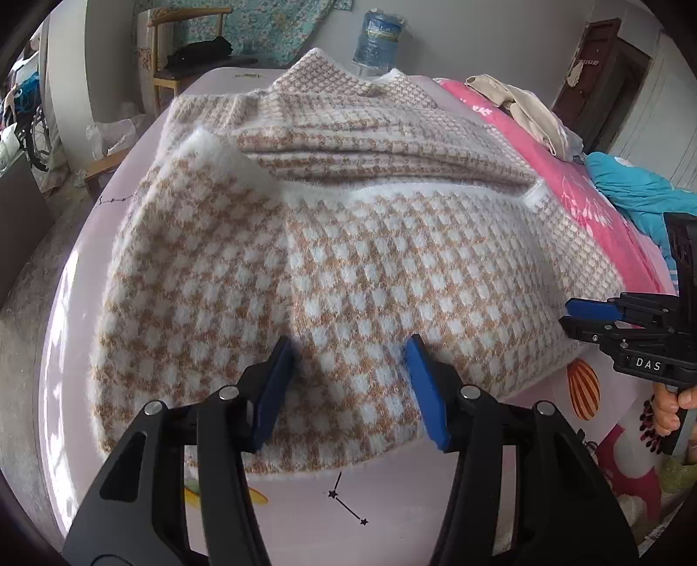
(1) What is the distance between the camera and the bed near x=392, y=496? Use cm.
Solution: About 10.1cm.
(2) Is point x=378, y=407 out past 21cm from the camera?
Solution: No.
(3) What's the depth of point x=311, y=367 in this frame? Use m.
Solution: About 0.111m.
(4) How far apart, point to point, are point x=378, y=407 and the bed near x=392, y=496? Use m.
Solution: About 0.057m.
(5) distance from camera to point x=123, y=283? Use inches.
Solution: About 3.6in.
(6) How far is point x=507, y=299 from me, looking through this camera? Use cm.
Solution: About 13.7cm.
